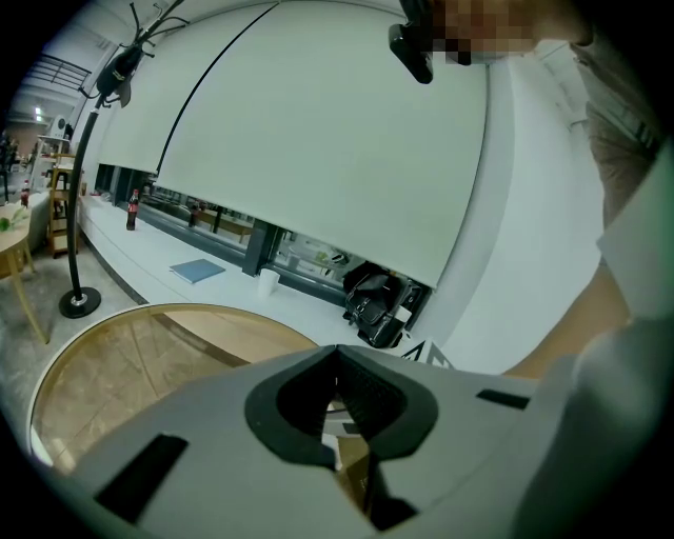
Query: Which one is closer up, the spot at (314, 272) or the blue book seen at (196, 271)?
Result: the blue book seen at (196, 271)
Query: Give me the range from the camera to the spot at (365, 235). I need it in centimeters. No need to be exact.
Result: around 67 cm
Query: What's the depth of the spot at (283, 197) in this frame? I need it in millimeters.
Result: around 627 mm
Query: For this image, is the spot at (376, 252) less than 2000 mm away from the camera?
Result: yes
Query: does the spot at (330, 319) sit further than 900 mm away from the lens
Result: no
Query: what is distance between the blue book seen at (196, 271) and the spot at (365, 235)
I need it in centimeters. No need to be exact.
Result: around 76 cm
